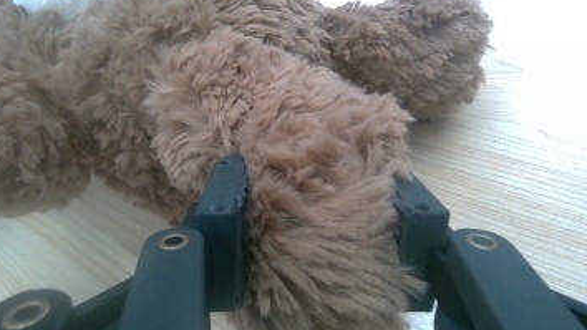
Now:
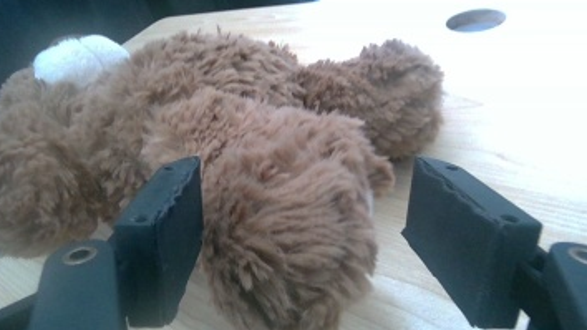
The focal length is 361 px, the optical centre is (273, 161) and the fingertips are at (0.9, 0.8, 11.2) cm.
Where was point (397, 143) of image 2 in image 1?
[432, 103]
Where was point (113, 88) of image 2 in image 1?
[109, 21]
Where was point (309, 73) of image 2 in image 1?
[338, 17]
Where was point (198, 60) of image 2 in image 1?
out of view
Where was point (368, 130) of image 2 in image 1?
[403, 89]
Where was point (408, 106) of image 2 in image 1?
[451, 61]
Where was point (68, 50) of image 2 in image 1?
out of view
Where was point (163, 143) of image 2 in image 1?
[174, 95]
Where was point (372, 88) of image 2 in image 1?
[411, 38]
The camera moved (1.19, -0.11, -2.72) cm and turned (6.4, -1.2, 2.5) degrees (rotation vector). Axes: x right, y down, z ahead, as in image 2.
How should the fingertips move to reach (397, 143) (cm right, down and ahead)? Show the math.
Same point in image 1: (432, 103)
Lens distortion: small
With the camera's turn undone = (432, 103) rotated by (-6.4, 1.2, -2.5) degrees = (437, 136)
Disparity in x = 437 − 397 = 40 px
Pixels from centre = 437 − 273 = 164 px
Depth = (focal length × move right − pixels from centre × move ahead) ÷ disparity = (361 × 1.19 − 164 × (-2.72)) ÷ 40 = (429.59 − (-446.08)) ÷ 40 = 875.67 ÷ 40 = 21.9 cm
Right of the camera = (x − centre x) × depth ÷ focal length = (397 − 273) × 21.9 ÷ 361 = 7.5 cm
Down from the camera = (y − centre y) × depth ÷ focal length = (143 − 161) × 21.9 ÷ 361 = -1.1 cm
Offset = (right, down, depth) − fingertips = (7.5, -1.1, 21.9) − (0.9, 0.8, 11.2) = (6.6, -1.9, 10.7) cm
Between the fingers? no
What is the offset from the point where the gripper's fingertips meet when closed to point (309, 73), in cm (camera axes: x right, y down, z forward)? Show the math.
Same point in image 1: (338, 17)
Lens distortion: small
With the camera's turn undone = (338, 17) rotated by (-6.4, 1.2, -2.5) degrees = (338, 59)
Disparity in x = 338 − 309 = 29 px
Pixels from centre = 338 − 273 = 65 px
Depth = (focal length × move right − pixels from centre × move ahead) ÷ disparity = (361 × 1.19 − 65 × (-2.72)) ÷ 29 = (429.59 − (-176.8)) ÷ 29 = 606.39 ÷ 29 = 20.9 cm
Right of the camera = (x − centre x) × depth ÷ focal length = (309 − 273) × 20.9 ÷ 361 = 2.1 cm
Down from the camera = (y − centre y) × depth ÷ focal length = (73 − 161) × 20.9 ÷ 361 = -5.1 cm
Offset = (right, down, depth) − fingertips = (2.1, -5.1, 20.9) − (0.9, 0.8, 11.2) = (1.2, -5.9, 9.7) cm
Between the fingers? no
